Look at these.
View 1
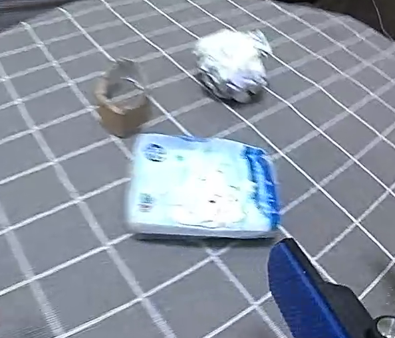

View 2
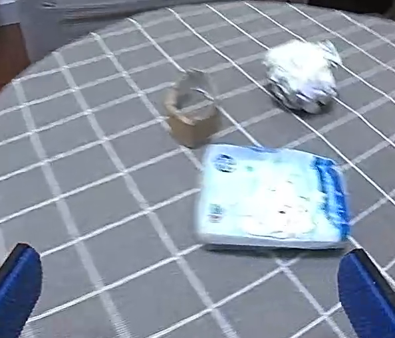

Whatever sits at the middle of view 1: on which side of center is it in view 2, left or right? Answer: right
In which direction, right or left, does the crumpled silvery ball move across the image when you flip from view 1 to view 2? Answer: right
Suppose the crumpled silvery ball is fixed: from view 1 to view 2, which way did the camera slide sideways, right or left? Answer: left
